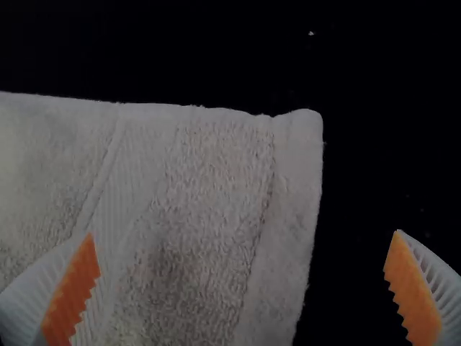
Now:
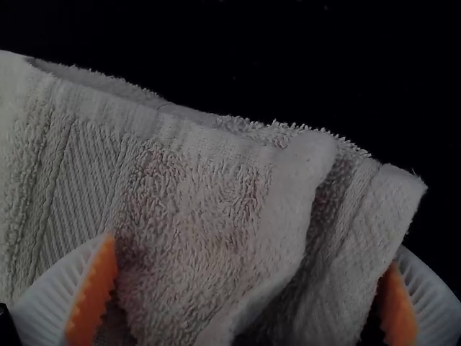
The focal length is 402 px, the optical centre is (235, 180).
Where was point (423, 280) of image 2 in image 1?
on the gripper
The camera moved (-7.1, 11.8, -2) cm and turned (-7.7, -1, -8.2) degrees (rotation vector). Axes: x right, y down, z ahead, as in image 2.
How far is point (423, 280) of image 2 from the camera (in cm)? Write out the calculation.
In image 1: it moves with the camera, so can't triangulate
Depth by eye ≈ 10.0 cm
